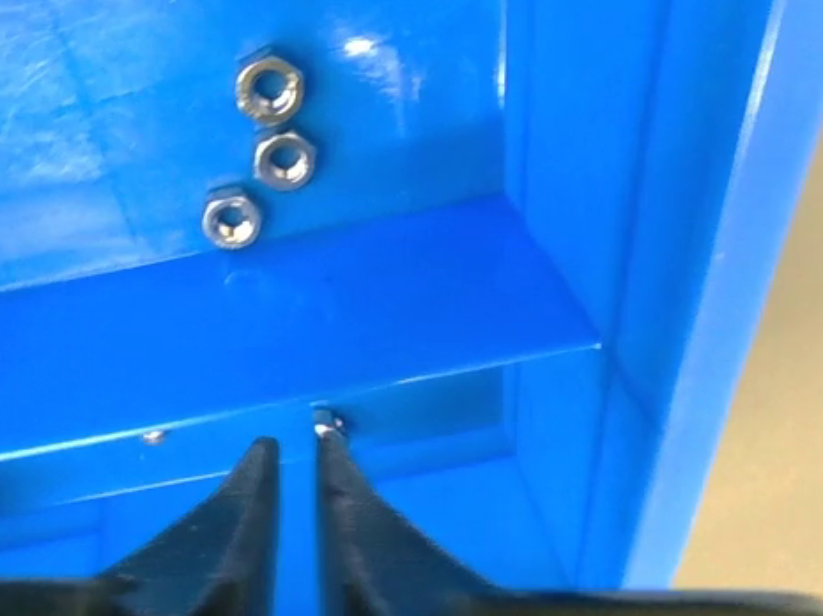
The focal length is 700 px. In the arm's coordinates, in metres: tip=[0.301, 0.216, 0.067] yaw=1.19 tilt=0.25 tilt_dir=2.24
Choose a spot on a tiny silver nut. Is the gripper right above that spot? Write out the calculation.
Tiny silver nut: pixel (287, 177)
Going straight down, the gripper lands at: (275, 317)
Gap right in the picture ~ 0.004 m
Gap up in the picture ~ 0.042 m
Picture right, in the arm's axes = (cos(yaw), sin(yaw)) = (cos(1.19), sin(1.19)) = (0.372, 0.928)
Picture up, in the arm's axes = (-sin(yaw), cos(yaw)) = (-0.928, 0.372)
Move = gap right * picture right + gap up * picture up = 0.004 * (0.372, 0.928) + 0.042 * (-0.928, 0.372) = (-0.037, 0.019) m
Target = tip + move = (0.301, 0.216) + (-0.037, 0.019) = (0.264, 0.235) m
Length of the move = sqrt((-0.037)**2 + 0.019**2) = 0.042 m
Lined up (within 0.02 m)? 0.042 >= 0.02, so no
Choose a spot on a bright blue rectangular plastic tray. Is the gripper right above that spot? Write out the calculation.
Bright blue rectangular plastic tray: pixel (563, 121)
Going straight down, the gripper lands at: (275, 317)
Gap right in the picture ~ 0.052 m
Gap up in the picture ~ 0.063 m
Picture right, in the arm's axes = (cos(yaw), sin(yaw)) = (cos(1.19), sin(1.19)) = (0.372, 0.928)
Picture up, in the arm's axes = (-sin(yaw), cos(yaw)) = (-0.928, 0.372)
Move = gap right * picture right + gap up * picture up = 0.052 * (0.372, 0.928) + 0.063 * (-0.928, 0.372) = (-0.039, 0.072) m
Target = tip + move = (0.301, 0.216) + (-0.039, 0.072) = (0.262, 0.288) m
Length of the move = sqrt((-0.039)**2 + 0.072**2) = 0.082 m
Lined up (within 0.02 m)? 0.082 >= 0.02, so no
